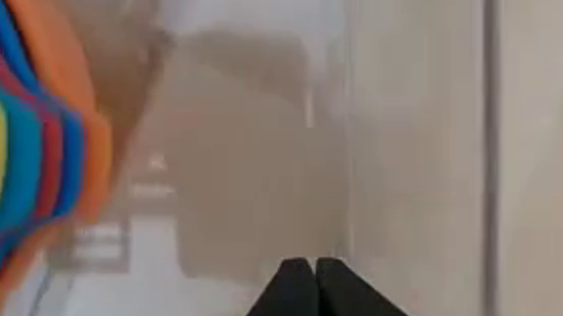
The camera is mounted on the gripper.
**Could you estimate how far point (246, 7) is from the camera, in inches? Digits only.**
6

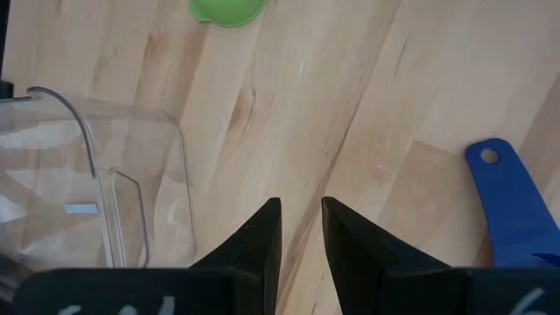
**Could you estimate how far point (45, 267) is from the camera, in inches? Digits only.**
12

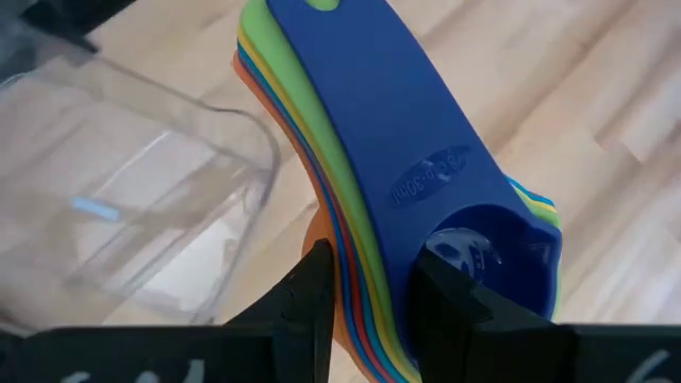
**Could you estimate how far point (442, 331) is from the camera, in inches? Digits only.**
3

